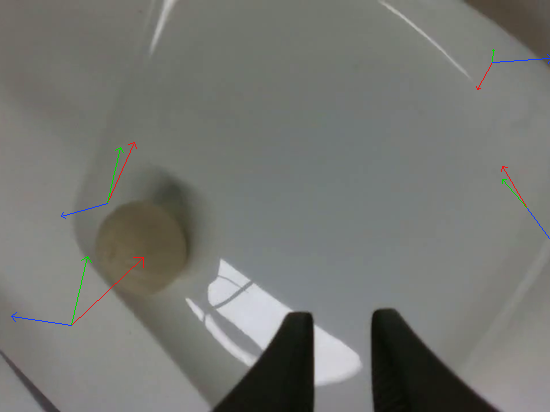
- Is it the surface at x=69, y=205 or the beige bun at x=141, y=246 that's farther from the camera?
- Between the surface at x=69, y=205 and the beige bun at x=141, y=246, the greater distance from the camera belongs to the surface at x=69, y=205.
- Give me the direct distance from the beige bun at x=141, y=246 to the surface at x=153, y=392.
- Measured in 3D, the distance from the beige bun at x=141, y=246 to the surface at x=153, y=392 is 4.6 inches.
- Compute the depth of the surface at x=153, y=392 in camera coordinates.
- By my estimate, the surface at x=153, y=392 is 14.8 inches from the camera.
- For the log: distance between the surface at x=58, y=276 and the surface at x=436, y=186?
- The distance of the surface at x=58, y=276 from the surface at x=436, y=186 is about 12.3 inches.
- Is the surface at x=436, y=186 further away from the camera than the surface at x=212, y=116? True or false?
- false
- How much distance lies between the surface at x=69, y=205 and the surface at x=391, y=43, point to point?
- The vector from the surface at x=69, y=205 to the surface at x=391, y=43 has a length of 10.6 inches.
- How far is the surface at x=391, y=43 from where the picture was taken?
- Measured from the camera, the surface at x=391, y=43 is 9.5 inches away.
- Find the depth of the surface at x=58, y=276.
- The picture puts the surface at x=58, y=276 at a depth of 16.6 inches.
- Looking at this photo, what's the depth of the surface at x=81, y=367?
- From the lens, the surface at x=81, y=367 is about 16.6 inches away.
